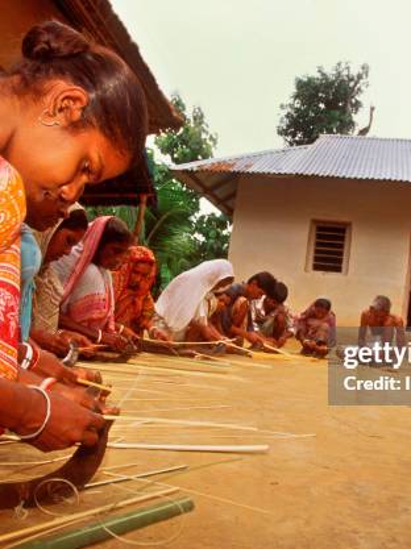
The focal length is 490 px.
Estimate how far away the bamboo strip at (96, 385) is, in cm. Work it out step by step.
Edges: (77, 380), (112, 390)
Physical size ≈ 12.3 cm
Apparent size = √((112 - 77)² + (390 - 380)²) = 36 px
Depth = focal length · physical size / apparent size = 490 · 12.3 / 36 = 167.4 cm
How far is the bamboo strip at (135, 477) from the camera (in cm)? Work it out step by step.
Edges: (84, 486), (188, 466)
Physical size ≈ 28.2 cm
Apparent size = √((188 - 84)² + (486 - 466)²) = 106 px
Depth = focal length · physical size / apparent size = 490 · 28.2 / 106 = 130.4 cm
